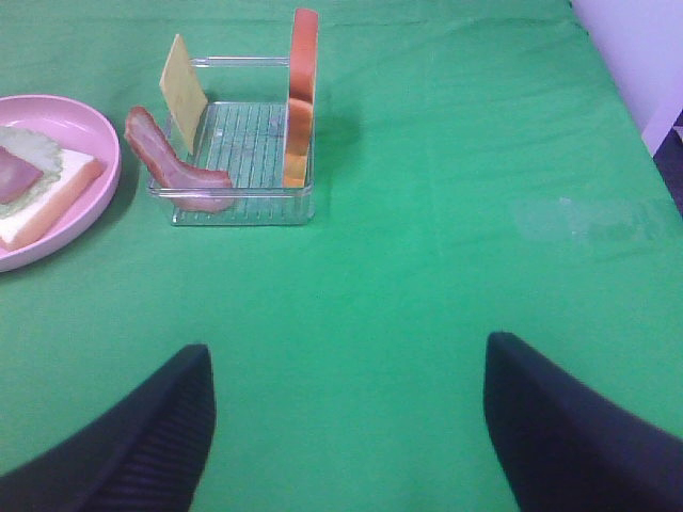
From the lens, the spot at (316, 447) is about 35 cm away.
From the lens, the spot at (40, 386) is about 37 cm away.
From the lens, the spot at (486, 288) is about 43 cm away.
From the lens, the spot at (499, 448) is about 11 cm away.
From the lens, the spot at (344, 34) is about 66 cm away.
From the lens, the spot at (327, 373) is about 38 cm away.
